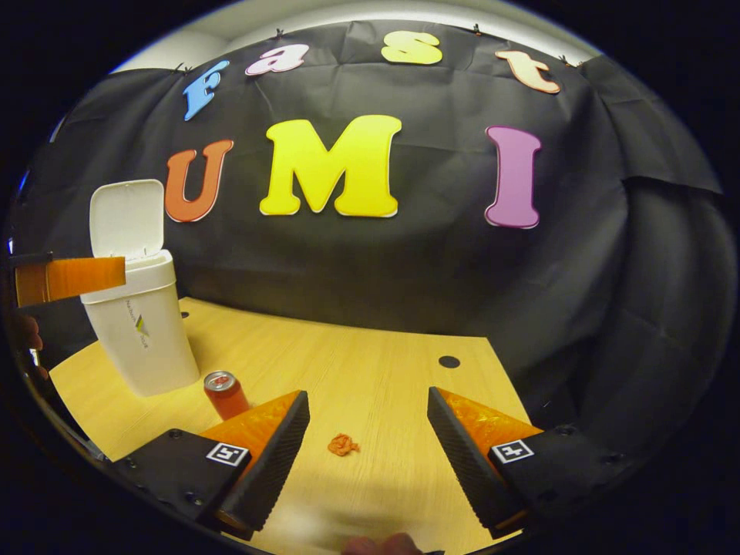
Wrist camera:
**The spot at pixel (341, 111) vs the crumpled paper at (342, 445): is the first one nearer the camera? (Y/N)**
N

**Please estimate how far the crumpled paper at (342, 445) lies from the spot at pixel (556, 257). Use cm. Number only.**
70.7

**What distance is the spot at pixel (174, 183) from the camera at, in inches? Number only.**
23.2

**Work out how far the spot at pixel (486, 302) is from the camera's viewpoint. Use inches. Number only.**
24.2

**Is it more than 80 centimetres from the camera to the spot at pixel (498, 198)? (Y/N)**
N

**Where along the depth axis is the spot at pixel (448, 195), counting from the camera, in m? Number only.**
0.535

